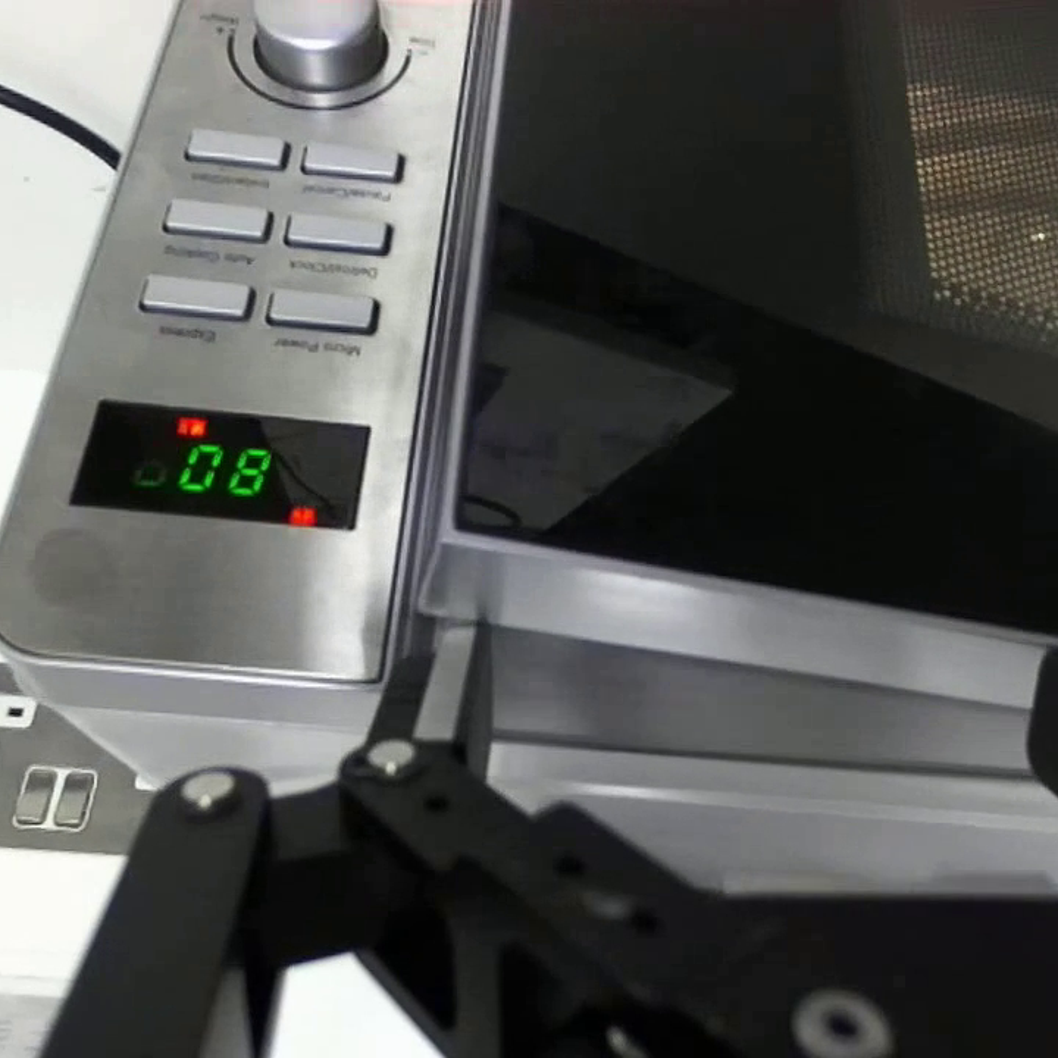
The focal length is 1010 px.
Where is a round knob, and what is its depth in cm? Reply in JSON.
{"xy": [304, 53], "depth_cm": 24.4}
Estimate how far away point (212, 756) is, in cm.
23.1
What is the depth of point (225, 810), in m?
0.10
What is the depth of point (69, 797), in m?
0.47
